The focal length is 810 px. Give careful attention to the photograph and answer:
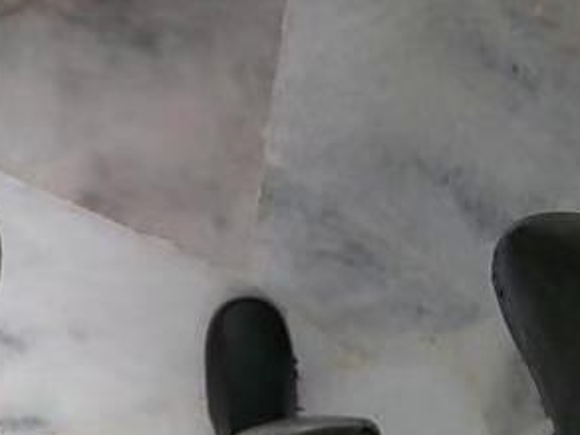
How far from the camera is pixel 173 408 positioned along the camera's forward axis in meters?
0.633

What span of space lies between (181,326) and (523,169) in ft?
0.980

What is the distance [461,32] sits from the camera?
664 millimetres

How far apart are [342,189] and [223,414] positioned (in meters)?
0.197

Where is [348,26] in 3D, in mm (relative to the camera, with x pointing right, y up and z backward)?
(46, 153, -654)

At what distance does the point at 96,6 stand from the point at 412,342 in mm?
366

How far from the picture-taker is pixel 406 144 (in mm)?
657

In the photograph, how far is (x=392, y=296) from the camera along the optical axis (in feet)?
2.142

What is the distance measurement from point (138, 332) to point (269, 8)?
0.913 ft

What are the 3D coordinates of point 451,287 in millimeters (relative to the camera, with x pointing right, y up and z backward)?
(126, -55, -658)

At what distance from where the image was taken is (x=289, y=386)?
60.9cm

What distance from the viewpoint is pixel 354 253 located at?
25.61 inches

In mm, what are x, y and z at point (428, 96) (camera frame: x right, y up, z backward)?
(109, 97, -660)

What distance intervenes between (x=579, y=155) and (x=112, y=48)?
0.382m

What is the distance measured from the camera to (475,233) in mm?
661

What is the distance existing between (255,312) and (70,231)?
159 millimetres

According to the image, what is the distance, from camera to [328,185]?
0.650 m

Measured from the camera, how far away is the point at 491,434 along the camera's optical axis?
2.158 ft
